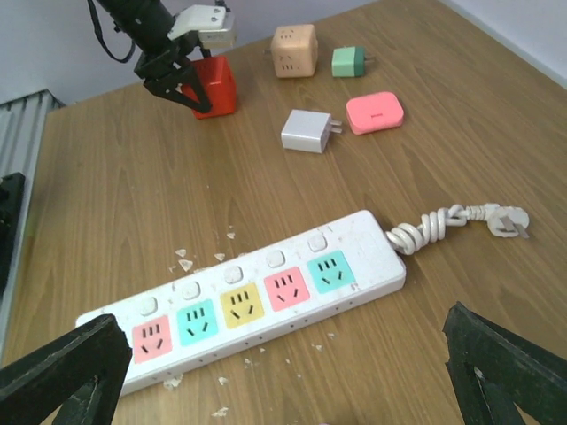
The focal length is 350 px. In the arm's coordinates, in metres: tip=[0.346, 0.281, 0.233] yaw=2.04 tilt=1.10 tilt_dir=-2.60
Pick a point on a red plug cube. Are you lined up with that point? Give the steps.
Red plug cube: pixel (219, 87)
Where the gripper would land if lowered vertically: (326, 418)
Error right in the picture ≈ -0.111 m
Error up in the picture ≈ 0.384 m
Picture right, in the arm's axes = (cos(yaw), sin(yaw)) = (cos(2.04), sin(2.04)) = (-0.452, 0.892)
Picture up, in the arm's axes = (-sin(yaw), cos(yaw)) = (-0.892, -0.452)
Move = error right × picture right + error up × picture up = -0.111 × (-0.452, 0.892) + 0.384 × (-0.892, -0.452) = (-0.292, -0.273) m
Goal = tip + move = (0.346, 0.281) + (-0.292, -0.273) = (0.054, 0.008) m
Distance to move = √((-0.292)² + (-0.273)²) = 0.400 m
Lined up (within 0.02 m)? 0.400 ≥ 0.02, so no
